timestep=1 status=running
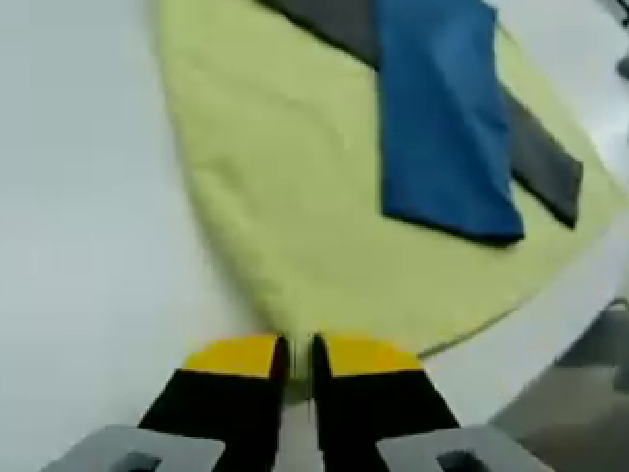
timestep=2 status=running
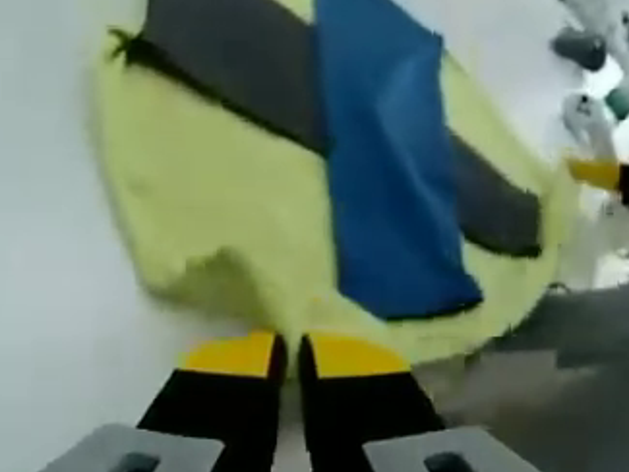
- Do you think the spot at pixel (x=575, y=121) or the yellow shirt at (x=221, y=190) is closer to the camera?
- The yellow shirt at (x=221, y=190).
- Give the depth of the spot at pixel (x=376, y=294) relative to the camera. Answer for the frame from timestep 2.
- About 20.9cm.
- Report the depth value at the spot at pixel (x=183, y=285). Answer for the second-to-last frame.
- About 13.5cm.
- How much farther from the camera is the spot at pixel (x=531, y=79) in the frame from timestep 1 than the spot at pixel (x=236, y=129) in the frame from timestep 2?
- 11.8cm.
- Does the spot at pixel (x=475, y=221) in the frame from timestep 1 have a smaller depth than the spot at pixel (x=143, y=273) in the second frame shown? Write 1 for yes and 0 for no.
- 0
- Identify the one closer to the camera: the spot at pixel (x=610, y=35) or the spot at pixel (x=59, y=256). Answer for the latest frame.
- The spot at pixel (x=59, y=256).
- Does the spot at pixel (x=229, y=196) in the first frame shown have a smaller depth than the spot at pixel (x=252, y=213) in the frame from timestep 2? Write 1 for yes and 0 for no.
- 1
